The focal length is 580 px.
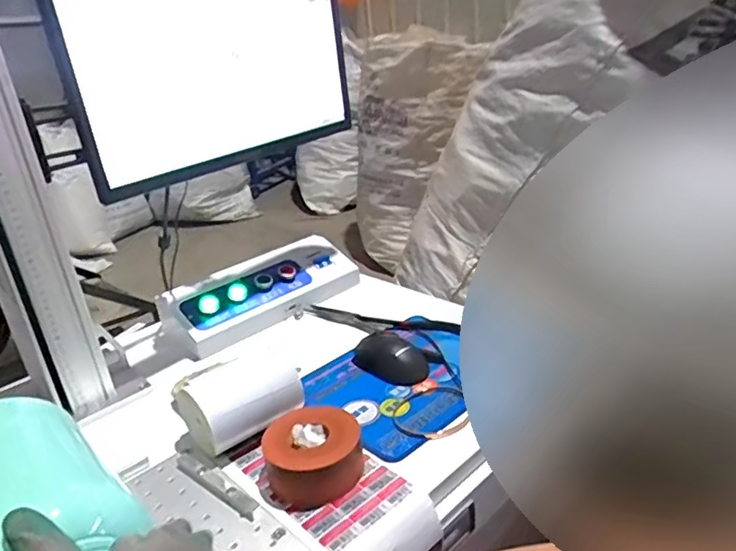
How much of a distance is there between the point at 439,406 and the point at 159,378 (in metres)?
0.382

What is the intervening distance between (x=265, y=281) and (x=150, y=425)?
306 millimetres

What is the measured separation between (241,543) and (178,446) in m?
0.180

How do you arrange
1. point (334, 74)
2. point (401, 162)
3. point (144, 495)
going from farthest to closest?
point (401, 162) → point (334, 74) → point (144, 495)

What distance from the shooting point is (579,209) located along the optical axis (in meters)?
0.916

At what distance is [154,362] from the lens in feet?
2.874

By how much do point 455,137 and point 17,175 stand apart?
3.010 ft

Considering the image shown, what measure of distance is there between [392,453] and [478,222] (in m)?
0.712

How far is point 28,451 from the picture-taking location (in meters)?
0.480

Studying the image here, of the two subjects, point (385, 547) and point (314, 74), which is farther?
point (314, 74)

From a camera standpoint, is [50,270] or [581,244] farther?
[581,244]

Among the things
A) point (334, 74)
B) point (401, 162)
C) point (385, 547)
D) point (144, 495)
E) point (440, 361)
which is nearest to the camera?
point (385, 547)

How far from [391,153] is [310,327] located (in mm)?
2153

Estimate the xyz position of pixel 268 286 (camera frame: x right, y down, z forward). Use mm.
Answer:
(-161, 17, 930)

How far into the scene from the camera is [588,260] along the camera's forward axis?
1046mm

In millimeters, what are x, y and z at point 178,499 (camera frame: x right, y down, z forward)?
(-188, 222, 571)

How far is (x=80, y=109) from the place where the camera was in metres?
0.640

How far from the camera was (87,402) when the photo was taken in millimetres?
723

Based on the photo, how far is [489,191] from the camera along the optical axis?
1.198m

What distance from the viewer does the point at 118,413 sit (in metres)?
0.721

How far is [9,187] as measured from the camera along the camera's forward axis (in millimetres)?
613

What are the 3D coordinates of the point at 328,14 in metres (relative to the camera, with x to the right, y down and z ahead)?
(-0.061, -0.400, 0.885)

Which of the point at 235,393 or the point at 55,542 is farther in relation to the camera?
the point at 235,393
